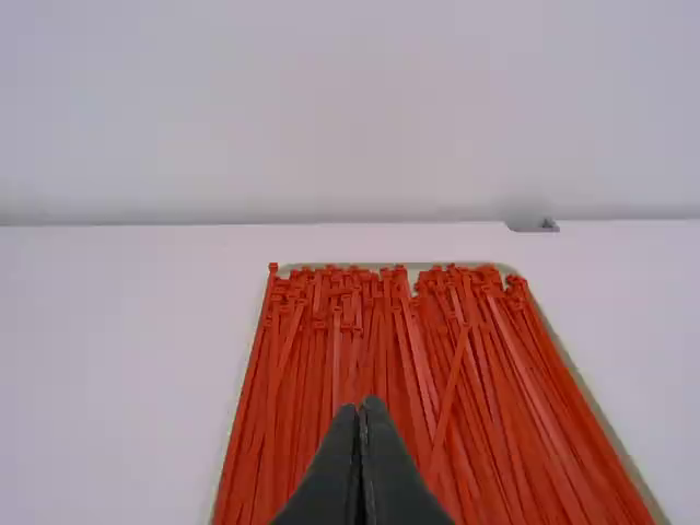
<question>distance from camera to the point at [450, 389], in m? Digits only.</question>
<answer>0.317</answer>
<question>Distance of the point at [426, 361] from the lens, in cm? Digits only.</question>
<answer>34.5</answer>
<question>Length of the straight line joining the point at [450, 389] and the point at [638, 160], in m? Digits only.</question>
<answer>0.457</answer>
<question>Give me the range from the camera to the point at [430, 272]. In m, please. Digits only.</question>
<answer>0.456</answer>
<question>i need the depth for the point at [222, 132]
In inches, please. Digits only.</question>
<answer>20.4</answer>
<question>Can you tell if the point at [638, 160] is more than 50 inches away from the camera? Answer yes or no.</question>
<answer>No.</answer>
